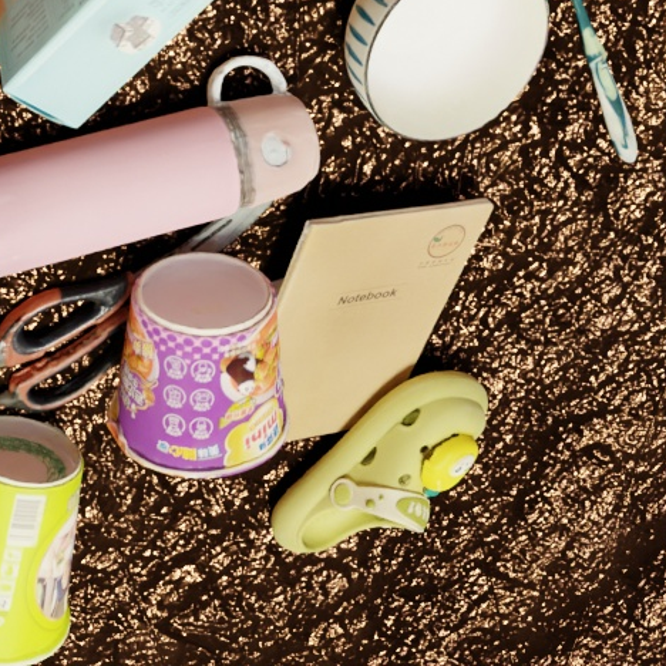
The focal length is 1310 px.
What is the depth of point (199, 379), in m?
0.73
